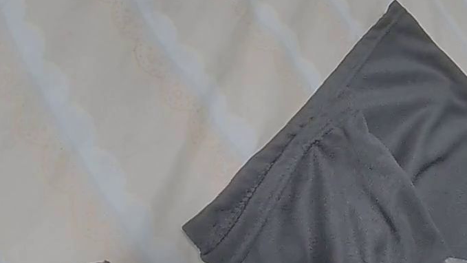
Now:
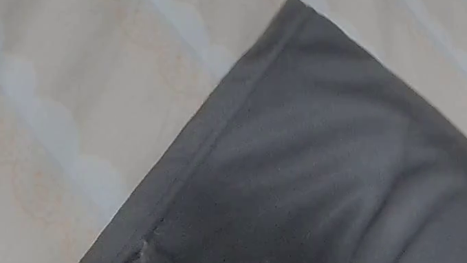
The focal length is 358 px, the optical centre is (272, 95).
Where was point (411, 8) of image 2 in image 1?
[450, 24]
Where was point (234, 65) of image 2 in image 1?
[367, 31]
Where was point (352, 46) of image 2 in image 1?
[423, 33]
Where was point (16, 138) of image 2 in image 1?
[269, 41]
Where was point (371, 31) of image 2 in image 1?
[428, 31]
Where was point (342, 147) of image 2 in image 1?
[420, 83]
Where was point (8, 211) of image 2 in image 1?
[267, 75]
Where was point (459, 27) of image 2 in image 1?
out of view
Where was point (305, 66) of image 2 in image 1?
[401, 38]
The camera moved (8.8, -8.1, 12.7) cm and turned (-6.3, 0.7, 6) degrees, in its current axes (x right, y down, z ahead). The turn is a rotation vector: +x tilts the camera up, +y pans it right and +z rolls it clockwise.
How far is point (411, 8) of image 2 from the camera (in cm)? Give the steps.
In image 1: (450, 24)
Lens distortion: too large to triangulate
Depth ≈ 24.7 cm
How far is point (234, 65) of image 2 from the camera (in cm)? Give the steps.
In image 1: (367, 31)
Lens distortion: small
Corrected for the turn = (367, 31) rotated by (6.3, -0.7, -6) degrees = (355, -20)
Disparity in x = 355 - 234 = 121 px
Pixels from centre = 355 - 272 = 83 px
Depth = (focal length * move right - pixels from centre * move ahead) / disparity = (358 * 8.8 - 83 * 12.7) / 121 = (3150.4 - 1054.1) / 121 = 2096.3 / 121 = 17.3 cm
